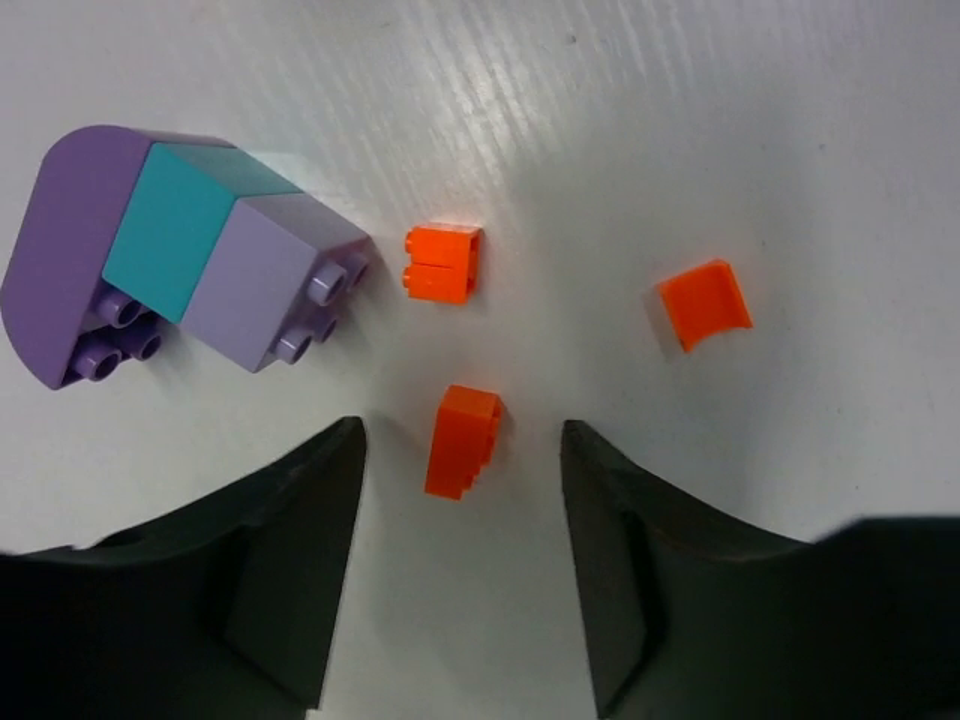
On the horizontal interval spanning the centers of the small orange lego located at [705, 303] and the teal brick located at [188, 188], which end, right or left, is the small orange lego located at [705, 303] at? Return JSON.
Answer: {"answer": "right"}
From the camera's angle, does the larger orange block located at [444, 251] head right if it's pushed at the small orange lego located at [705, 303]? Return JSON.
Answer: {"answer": "yes"}
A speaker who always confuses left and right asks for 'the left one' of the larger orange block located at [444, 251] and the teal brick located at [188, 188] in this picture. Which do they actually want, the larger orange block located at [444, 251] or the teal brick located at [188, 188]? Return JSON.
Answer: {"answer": "the larger orange block"}
